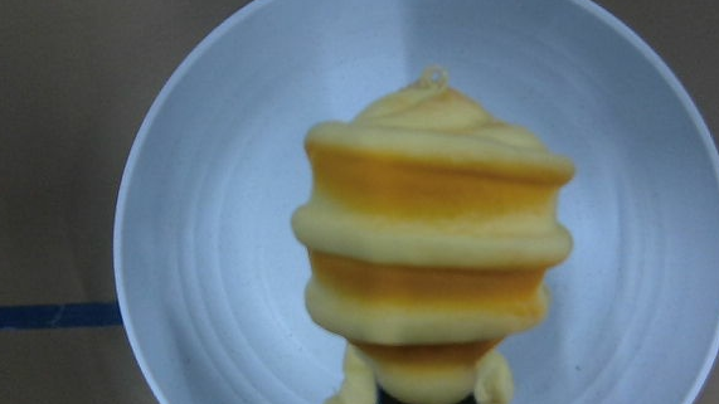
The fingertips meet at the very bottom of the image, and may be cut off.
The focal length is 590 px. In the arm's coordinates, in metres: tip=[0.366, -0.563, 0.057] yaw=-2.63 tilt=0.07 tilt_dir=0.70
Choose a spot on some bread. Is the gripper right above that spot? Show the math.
Bread: pixel (436, 241)
Going straight down, the gripper lands at: (418, 388)
Offset right in the picture ≈ 0.005 m
Offset up in the picture ≈ 0.049 m
Picture right, in the arm's axes = (cos(yaw), sin(yaw)) = (cos(-2.63), sin(-2.63)) = (-0.872, -0.490)
Picture up, in the arm's axes = (-sin(yaw), cos(yaw)) = (0.490, -0.872)
Move = offset right × picture right + offset up × picture up = 0.005 × (-0.872, -0.490) + 0.049 × (0.490, -0.872) = (0.020, -0.045) m
Target = tip + move = (0.366, -0.563) + (0.020, -0.045) = (0.386, -0.608) m
Distance to move = √(0.020² + (-0.045)²) = 0.049 m
Lined up (within 0.02 m)? 0.049 ≥ 0.02, so no
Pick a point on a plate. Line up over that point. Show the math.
Plate: pixel (208, 253)
Going straight down, the gripper lands at: (418, 388)
Offset right in the picture ≈ -0.077 m
Offset up in the picture ≈ 0.024 m
Picture right, in the arm's axes = (cos(yaw), sin(yaw)) = (cos(-2.63), sin(-2.63)) = (-0.872, -0.490)
Picture up, in the arm's axes = (-sin(yaw), cos(yaw)) = (0.490, -0.872)
Move = offset right × picture right + offset up × picture up = -0.077 × (-0.872, -0.490) + 0.024 × (0.490, -0.872) = (0.079, 0.017) m
Target = tip + move = (0.366, -0.563) + (0.079, 0.017) = (0.445, -0.546) m
Distance to move = √(0.079² + 0.017²) = 0.081 m
Already lined up (within 0.02 m)? 0.081 ≥ 0.02, so no
